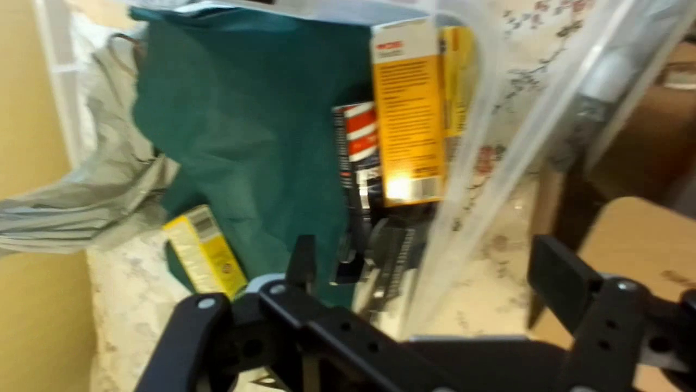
The orange box appears at a camera distance of 30.2 cm.
For the orange box, the width is 5.1 cm.
